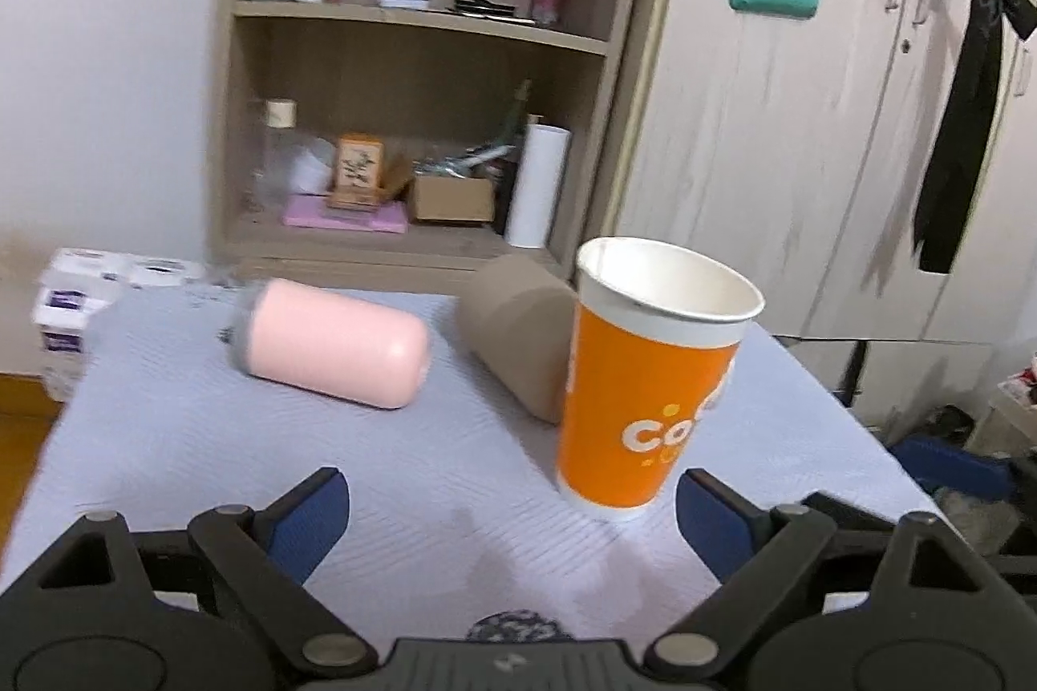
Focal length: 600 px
Q: How long is the orange paper cup at pixel (647,379) from one end to the other (cm)?
A: 14.1
Q: Quick one: is the orange paper cup at pixel (647,379) under 10 centimetres wide? True or false?
A: True
Q: What's the camera's distance to the pink cup at pixel (331,343) (cm)?
A: 33.4
Q: How far away from the viewer does the brown cup at pixel (518,331) sit (cm)?
A: 36.4
